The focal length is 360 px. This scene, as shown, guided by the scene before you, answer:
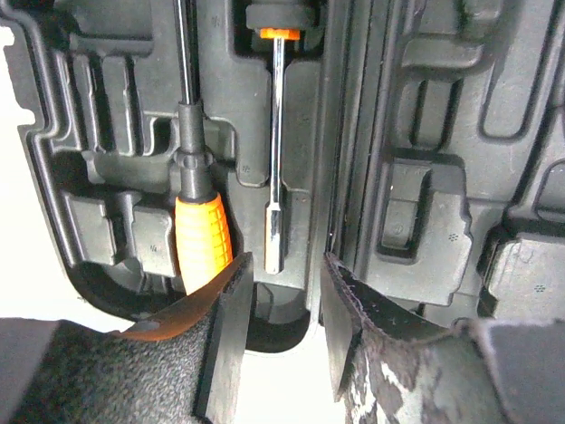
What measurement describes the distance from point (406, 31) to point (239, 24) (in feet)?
0.197

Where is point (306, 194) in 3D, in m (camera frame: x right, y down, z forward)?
(0.010, -0.007, 0.152)

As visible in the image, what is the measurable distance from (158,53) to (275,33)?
0.050 meters

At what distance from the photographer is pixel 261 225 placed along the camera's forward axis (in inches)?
6.62

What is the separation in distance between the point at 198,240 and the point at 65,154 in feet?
0.273

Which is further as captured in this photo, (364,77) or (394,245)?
(394,245)

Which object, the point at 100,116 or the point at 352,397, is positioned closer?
the point at 352,397

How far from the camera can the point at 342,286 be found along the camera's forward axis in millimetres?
102

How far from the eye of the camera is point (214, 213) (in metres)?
0.160

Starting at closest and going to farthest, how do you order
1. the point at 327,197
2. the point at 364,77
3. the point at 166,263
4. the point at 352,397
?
1. the point at 352,397
2. the point at 364,77
3. the point at 327,197
4. the point at 166,263

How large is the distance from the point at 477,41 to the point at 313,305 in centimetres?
11.9

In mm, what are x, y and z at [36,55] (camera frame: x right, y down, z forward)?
(-103, -65, 148)

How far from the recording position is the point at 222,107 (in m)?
0.143

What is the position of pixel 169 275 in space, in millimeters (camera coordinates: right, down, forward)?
(-59, 33, 185)

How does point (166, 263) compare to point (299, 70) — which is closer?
point (299, 70)

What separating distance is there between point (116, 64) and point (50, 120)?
0.042 metres

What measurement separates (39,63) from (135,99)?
0.135 ft

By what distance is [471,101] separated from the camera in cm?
13.3

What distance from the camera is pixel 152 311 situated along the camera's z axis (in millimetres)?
198

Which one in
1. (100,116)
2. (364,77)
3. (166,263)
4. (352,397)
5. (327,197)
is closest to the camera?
(352,397)

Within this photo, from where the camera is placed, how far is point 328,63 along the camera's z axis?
122mm

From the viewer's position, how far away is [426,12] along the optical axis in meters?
0.115

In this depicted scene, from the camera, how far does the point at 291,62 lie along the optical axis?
0.431 ft
